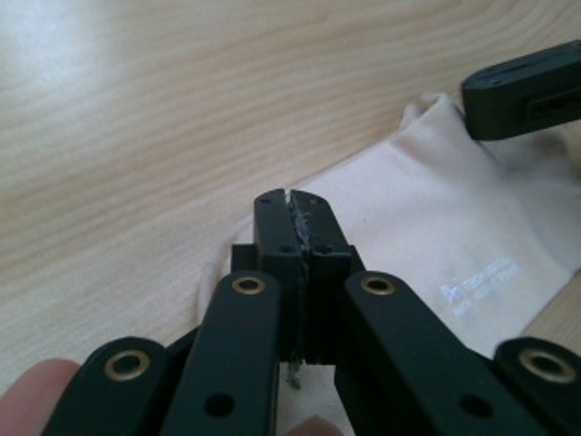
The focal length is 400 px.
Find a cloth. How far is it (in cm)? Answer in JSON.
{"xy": [471, 217], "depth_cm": 16.0}
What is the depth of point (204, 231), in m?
0.130
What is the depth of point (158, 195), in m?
0.133
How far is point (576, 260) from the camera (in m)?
0.161
